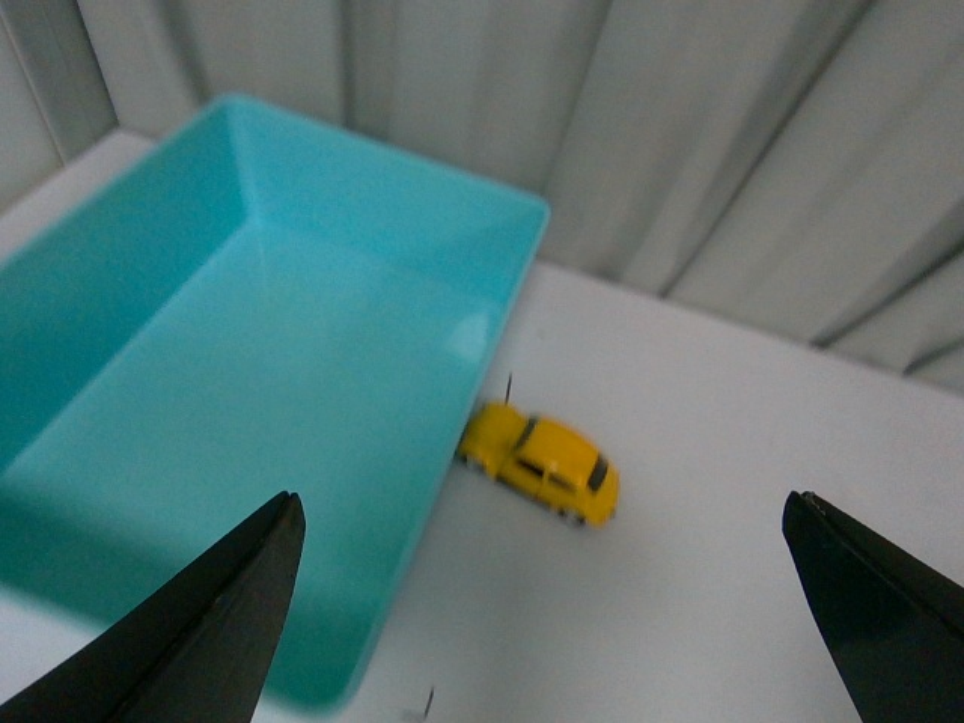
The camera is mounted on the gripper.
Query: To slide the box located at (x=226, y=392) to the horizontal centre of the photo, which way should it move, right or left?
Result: right
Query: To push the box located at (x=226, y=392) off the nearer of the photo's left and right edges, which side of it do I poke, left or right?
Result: right
